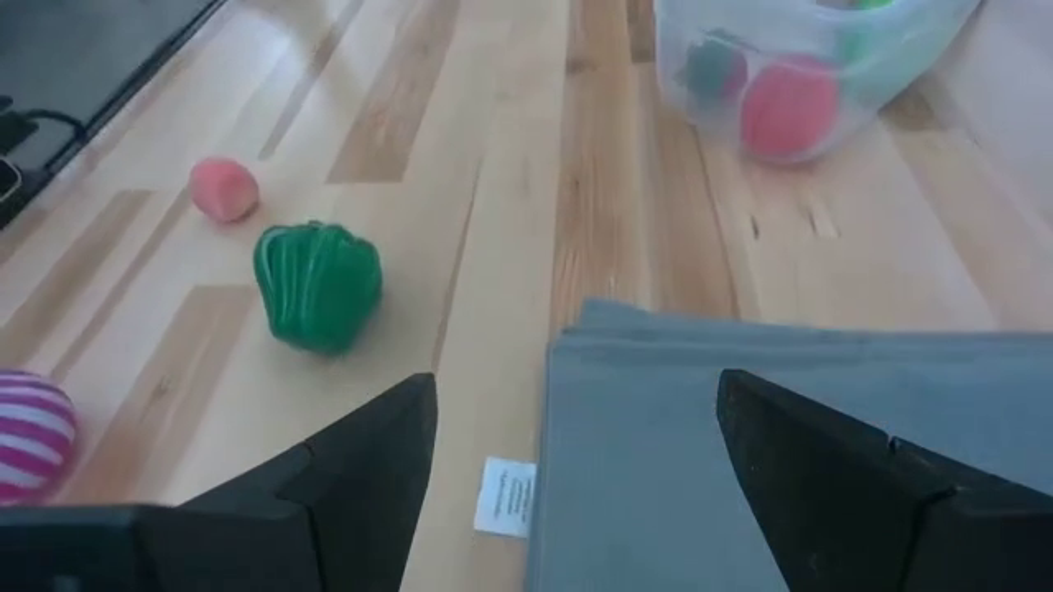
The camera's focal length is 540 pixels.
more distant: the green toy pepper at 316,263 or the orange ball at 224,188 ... orange ball
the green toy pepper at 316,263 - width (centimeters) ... 5
